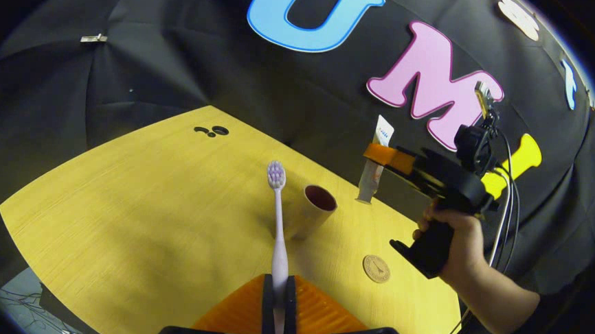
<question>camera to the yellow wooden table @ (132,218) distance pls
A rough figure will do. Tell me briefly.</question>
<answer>Close to 26 cm.</answer>
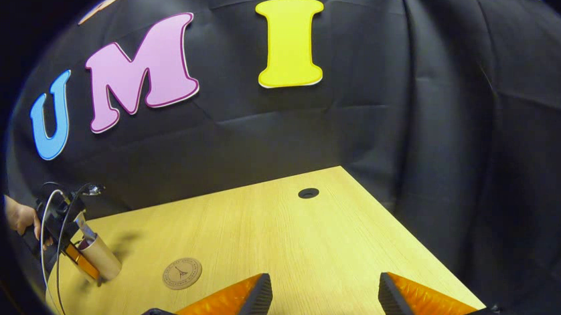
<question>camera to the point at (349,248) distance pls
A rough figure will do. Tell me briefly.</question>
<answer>Close to 30 cm.</answer>
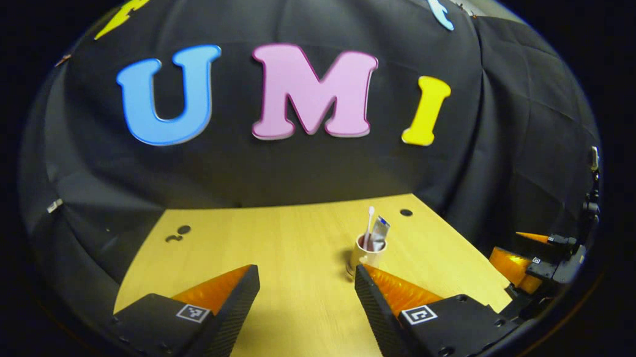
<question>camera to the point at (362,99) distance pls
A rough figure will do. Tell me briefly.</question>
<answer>Close to 50 cm.</answer>
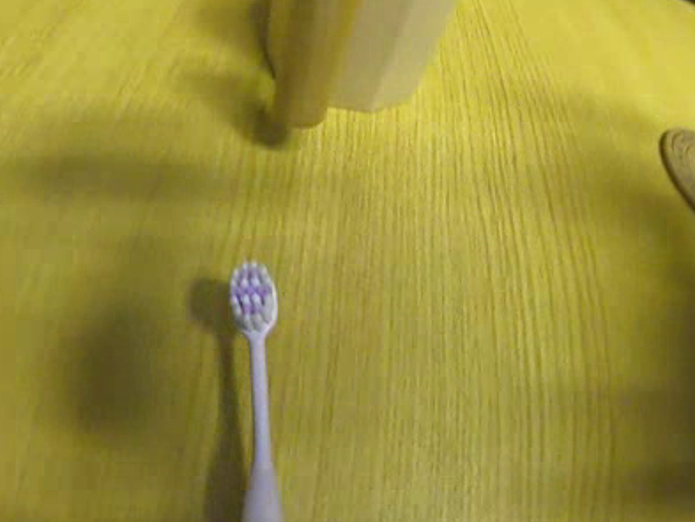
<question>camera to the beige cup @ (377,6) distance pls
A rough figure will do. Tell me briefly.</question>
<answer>Close to 17 cm.</answer>
